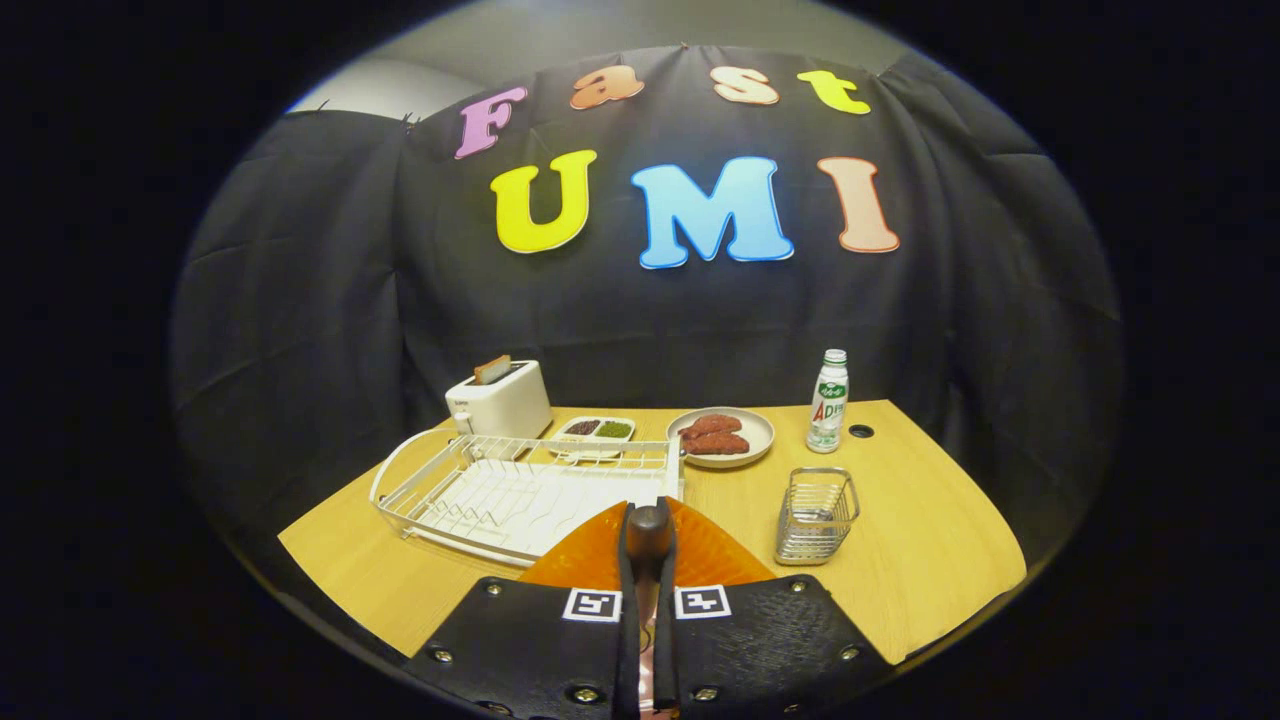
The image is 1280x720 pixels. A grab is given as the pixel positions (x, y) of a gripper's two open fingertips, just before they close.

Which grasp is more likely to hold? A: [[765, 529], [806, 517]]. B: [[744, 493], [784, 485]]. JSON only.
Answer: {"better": "A", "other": "finger_hits_object"}

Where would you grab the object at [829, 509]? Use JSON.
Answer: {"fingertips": [[778, 497], [850, 494]]}

